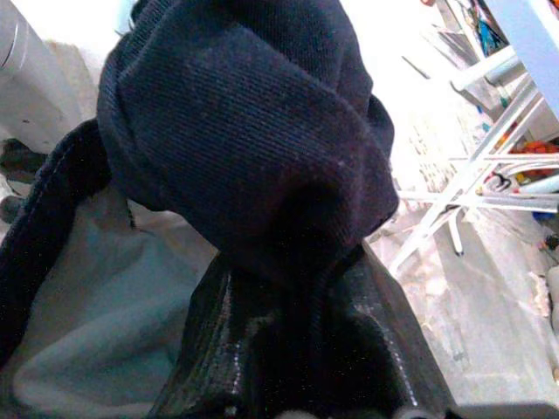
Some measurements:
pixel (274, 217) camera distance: 6.2 cm
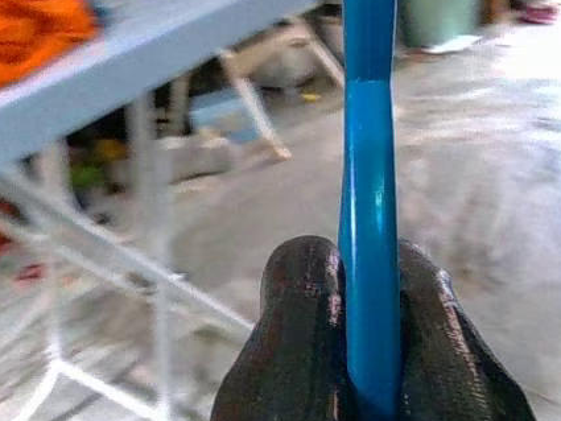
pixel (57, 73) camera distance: 47.8 cm
